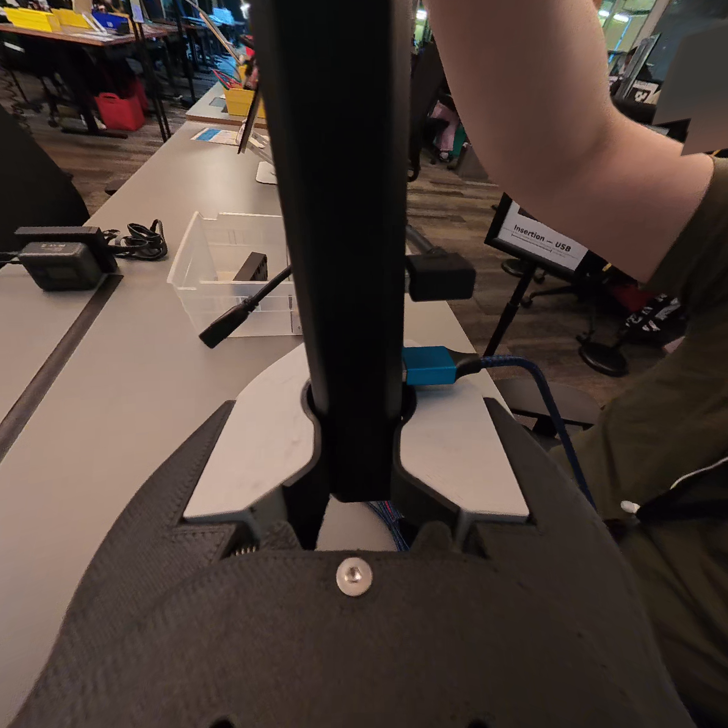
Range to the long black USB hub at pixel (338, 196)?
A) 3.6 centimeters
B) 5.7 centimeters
B
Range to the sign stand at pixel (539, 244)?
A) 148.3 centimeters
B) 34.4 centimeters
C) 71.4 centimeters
C
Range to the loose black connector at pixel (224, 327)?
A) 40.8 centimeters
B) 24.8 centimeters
B
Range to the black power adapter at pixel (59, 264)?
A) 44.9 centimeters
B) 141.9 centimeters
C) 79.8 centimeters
A
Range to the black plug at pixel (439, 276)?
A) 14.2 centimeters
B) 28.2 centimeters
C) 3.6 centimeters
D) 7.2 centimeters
D
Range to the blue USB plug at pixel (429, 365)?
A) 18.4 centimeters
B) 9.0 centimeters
B
